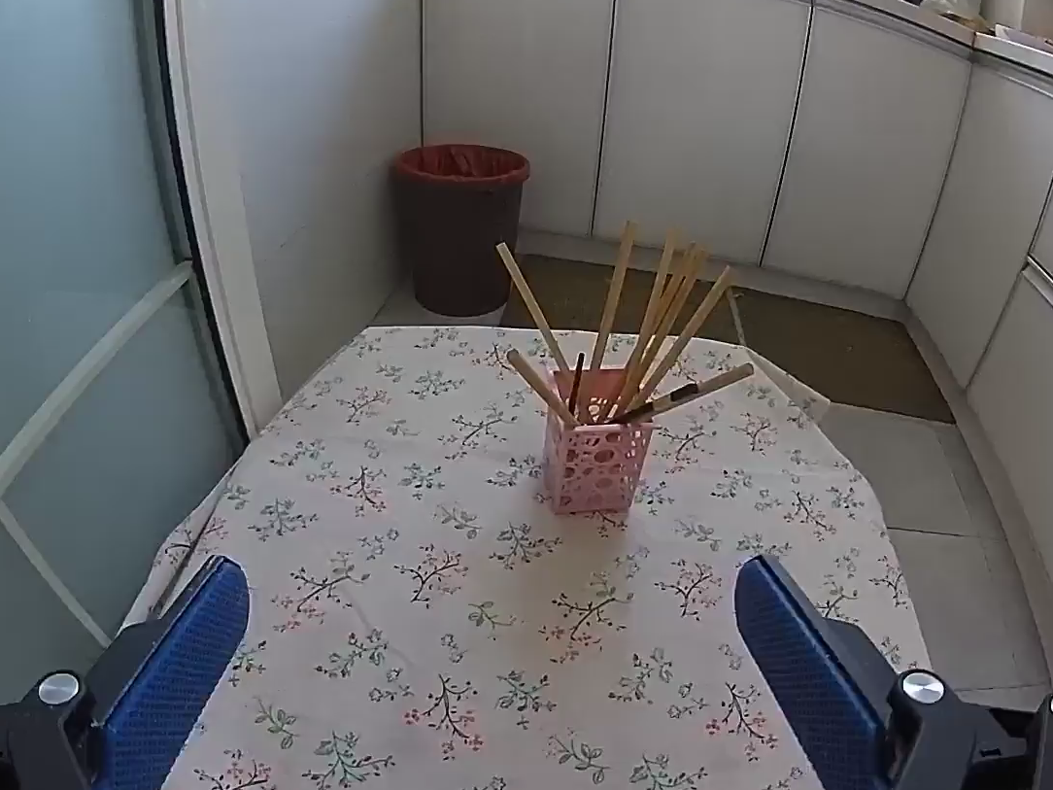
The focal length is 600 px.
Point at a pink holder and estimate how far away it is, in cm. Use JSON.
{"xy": [590, 461], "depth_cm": 46.4}
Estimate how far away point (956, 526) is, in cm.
80.0
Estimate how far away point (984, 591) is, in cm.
69.1
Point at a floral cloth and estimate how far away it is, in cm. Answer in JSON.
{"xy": [492, 746], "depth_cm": 34.3}
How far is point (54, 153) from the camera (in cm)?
27.5
